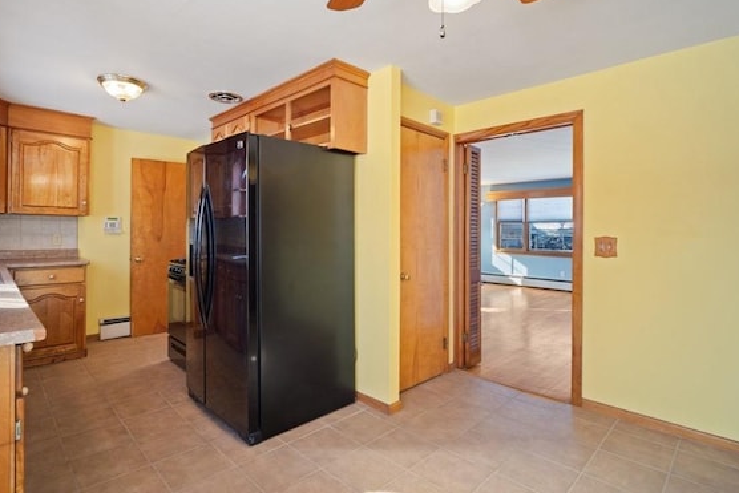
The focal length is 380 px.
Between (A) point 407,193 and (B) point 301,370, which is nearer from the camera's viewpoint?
(B) point 301,370

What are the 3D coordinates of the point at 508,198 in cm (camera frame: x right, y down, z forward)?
(329, -113, 907)

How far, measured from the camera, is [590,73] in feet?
8.76

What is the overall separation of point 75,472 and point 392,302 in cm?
197

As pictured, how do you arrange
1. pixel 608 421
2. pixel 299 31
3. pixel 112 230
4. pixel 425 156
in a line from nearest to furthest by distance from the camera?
pixel 299 31 → pixel 608 421 → pixel 425 156 → pixel 112 230

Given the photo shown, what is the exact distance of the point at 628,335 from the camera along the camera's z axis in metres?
2.56

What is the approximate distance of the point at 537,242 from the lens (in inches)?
347

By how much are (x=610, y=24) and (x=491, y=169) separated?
5136 millimetres

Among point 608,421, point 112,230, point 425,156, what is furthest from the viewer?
point 112,230

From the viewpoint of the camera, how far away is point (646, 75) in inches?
96.6

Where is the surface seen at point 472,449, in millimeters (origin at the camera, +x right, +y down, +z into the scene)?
(592, 1174, 2207)

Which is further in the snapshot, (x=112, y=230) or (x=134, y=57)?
(x=112, y=230)

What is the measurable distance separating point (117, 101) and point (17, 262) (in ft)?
5.71

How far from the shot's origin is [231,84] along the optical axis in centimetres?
289

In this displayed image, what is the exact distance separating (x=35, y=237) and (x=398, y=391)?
12.9 feet

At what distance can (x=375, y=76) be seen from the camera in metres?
2.66

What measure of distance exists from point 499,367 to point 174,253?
12.6ft

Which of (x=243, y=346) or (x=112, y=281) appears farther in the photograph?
(x=112, y=281)

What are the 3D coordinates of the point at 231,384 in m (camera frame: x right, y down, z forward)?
(-0.85, 0.85, 2.33)

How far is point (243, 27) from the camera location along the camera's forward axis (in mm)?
2083

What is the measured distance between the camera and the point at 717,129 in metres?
2.24

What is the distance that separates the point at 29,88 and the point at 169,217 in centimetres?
181

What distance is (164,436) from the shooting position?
2.30 m
